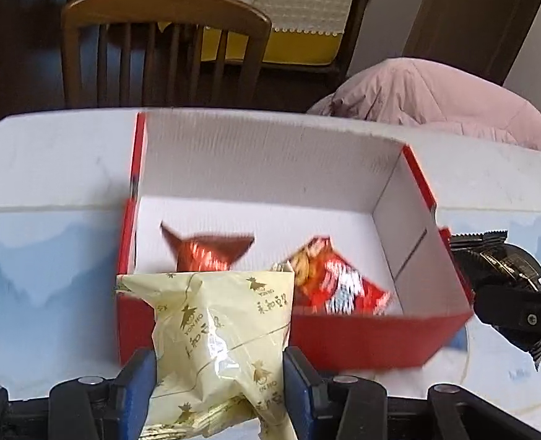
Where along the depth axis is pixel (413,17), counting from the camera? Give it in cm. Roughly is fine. 220 centimetres
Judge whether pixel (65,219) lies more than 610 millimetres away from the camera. No
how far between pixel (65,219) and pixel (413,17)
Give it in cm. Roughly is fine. 227 centimetres
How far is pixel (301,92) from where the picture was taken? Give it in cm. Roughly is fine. 221 centimetres
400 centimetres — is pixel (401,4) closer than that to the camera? Yes
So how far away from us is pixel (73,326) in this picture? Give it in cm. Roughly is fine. 36 centimetres
